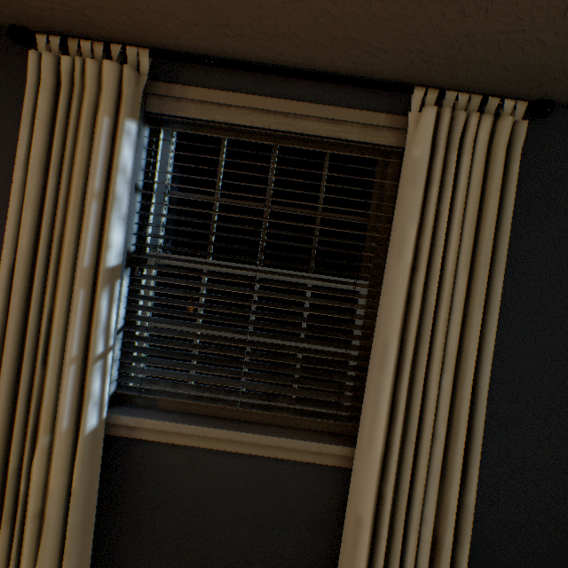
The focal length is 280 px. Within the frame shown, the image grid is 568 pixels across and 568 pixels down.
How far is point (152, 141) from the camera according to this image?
1.33 metres

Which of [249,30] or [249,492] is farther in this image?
[249,492]

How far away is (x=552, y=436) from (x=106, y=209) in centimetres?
221

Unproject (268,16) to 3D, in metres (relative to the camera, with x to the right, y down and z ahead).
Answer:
(-0.06, -0.97, 1.03)

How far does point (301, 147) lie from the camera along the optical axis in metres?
1.28

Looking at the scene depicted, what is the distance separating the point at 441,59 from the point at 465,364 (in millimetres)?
1195

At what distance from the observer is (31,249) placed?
1.11 meters

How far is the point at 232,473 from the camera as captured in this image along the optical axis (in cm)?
133

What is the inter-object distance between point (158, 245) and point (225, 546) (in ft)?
4.75

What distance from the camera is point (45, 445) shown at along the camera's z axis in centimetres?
111

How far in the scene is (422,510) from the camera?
112 centimetres

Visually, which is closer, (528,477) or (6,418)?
(6,418)

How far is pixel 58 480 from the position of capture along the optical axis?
1096 mm

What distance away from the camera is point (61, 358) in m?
1.12

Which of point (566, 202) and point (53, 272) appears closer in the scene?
point (53, 272)

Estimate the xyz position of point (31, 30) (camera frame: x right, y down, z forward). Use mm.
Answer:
(-1123, -1127, 1264)

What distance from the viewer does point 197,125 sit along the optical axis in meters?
1.39

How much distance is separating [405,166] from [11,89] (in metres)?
1.76

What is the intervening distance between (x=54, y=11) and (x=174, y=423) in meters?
1.78

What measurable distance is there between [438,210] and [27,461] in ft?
6.17

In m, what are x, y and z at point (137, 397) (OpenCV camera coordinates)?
(-0.71, 0.55, 1.38)
